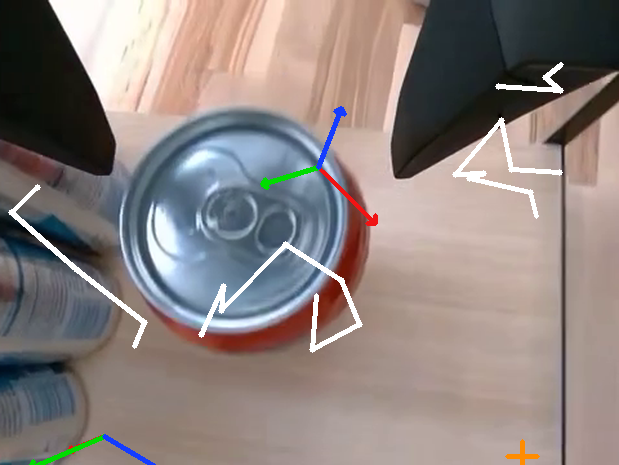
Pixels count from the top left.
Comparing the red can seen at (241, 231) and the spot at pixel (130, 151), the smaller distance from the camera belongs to the red can seen at (241, 231).
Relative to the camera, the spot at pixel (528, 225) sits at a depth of 21.7 cm.
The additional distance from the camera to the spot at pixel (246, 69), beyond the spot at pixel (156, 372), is 8.9 cm.
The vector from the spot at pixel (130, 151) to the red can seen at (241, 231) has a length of 15.3 cm.
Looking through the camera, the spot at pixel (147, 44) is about 31.1 cm away.
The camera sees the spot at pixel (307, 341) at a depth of 21.1 cm.
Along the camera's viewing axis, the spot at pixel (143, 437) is 20.3 cm out.
